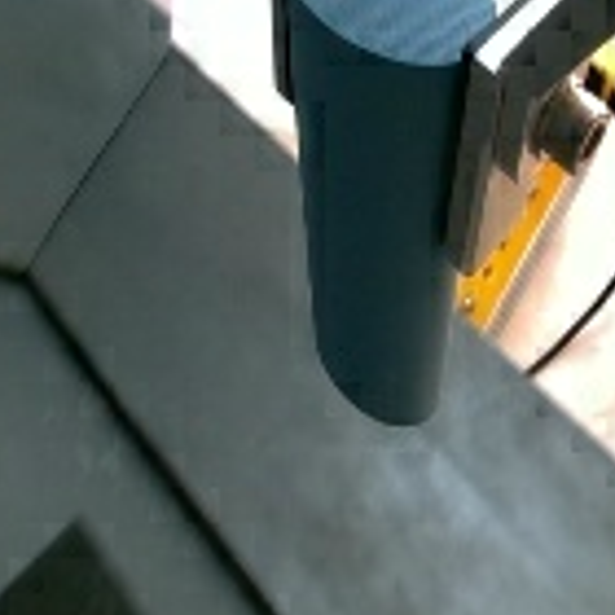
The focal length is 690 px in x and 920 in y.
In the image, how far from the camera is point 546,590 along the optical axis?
0.359 metres

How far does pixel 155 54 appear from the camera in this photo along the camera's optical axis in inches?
22.80

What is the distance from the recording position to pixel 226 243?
47.6 cm

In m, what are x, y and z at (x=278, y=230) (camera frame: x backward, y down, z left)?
(-0.487, -0.041, 0.019)

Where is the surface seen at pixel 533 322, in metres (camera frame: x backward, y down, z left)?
(-0.535, 0.009, -0.179)

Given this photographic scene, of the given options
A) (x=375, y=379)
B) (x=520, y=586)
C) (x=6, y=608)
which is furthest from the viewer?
(x=520, y=586)

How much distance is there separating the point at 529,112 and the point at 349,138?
32 millimetres

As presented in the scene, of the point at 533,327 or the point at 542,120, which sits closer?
the point at 542,120

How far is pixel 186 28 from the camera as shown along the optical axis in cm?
69.4

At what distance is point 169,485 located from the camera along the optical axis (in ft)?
1.268

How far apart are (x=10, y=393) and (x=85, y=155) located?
0.184 metres

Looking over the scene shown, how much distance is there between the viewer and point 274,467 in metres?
0.387

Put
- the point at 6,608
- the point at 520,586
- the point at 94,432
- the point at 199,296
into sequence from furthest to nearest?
the point at 199,296 → the point at 94,432 → the point at 520,586 → the point at 6,608

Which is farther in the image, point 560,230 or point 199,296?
point 560,230

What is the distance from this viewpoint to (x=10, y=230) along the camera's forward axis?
441 mm

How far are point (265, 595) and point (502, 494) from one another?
0.461 ft

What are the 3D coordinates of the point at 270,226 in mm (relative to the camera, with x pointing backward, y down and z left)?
(-489, -43, 26)

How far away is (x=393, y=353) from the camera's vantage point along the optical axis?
0.157 m

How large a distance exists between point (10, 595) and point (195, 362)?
19.5 centimetres

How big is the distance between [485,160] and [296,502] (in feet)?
0.932

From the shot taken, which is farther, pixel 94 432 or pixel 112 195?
pixel 112 195

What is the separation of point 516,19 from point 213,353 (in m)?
0.336

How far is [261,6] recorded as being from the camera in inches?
25.96
